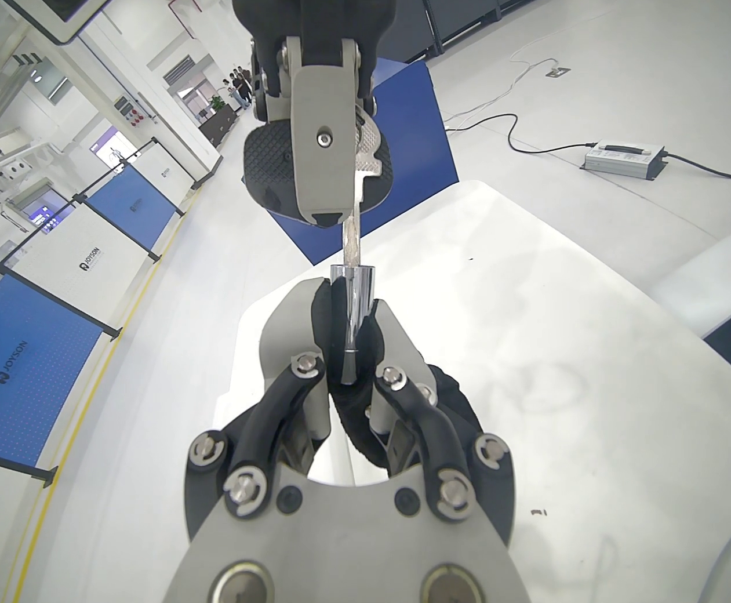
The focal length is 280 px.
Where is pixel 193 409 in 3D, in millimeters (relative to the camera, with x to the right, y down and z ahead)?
(-966, 606, 1477)

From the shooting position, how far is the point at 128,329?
2.71 m

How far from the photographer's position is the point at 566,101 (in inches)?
65.29

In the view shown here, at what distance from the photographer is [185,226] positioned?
13.969ft

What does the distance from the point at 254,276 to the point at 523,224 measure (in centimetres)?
199.0

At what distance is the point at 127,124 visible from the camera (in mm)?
4610

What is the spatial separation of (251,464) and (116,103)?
6896 mm

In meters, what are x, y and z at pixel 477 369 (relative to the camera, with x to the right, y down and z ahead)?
(0.131, 0.080, 0.327)

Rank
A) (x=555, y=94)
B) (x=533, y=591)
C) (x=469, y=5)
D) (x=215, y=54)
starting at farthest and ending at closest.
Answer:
(x=215, y=54)
(x=469, y=5)
(x=555, y=94)
(x=533, y=591)

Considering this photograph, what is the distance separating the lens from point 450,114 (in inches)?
89.92

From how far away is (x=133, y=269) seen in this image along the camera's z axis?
338.0 centimetres

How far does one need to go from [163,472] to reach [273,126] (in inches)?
70.61

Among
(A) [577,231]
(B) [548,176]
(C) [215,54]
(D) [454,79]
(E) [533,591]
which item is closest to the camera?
(E) [533,591]

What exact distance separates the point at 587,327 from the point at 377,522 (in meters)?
0.34

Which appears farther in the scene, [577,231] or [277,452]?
[577,231]

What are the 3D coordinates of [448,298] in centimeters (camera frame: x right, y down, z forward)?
(12.1, -0.4, 40.9)

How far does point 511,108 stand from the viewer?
1.90m

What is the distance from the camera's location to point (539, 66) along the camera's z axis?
2.08 m

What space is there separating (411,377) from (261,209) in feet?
10.76

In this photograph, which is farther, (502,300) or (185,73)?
(185,73)

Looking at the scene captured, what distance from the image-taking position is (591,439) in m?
0.24

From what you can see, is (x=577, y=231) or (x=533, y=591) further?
(x=577, y=231)

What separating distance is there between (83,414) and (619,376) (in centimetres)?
330.6
